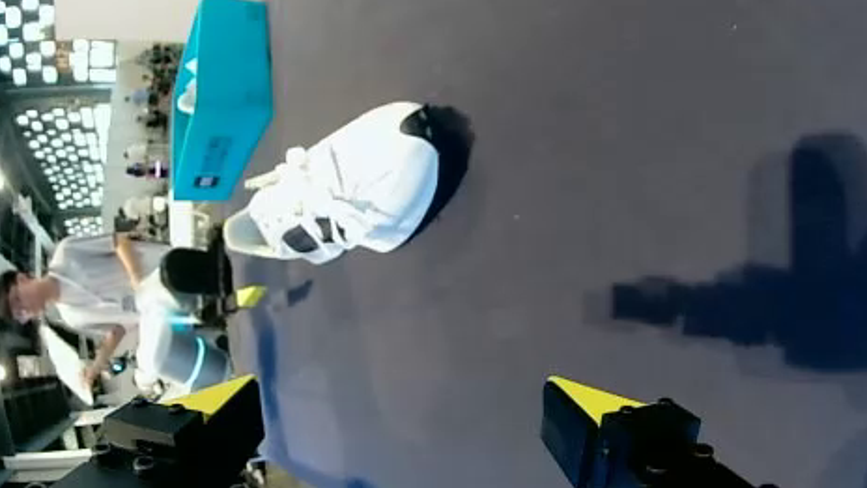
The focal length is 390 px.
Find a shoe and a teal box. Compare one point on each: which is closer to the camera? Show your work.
Shoe: pixel (342, 193), depth ≈ 31.2 cm
Teal box: pixel (213, 141), depth ≈ 63.0 cm
Compare the depths: 31.2 < 63.0
Closer to the camera: shoe
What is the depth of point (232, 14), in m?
0.621
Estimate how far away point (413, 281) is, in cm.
35.3
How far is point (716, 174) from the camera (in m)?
0.156
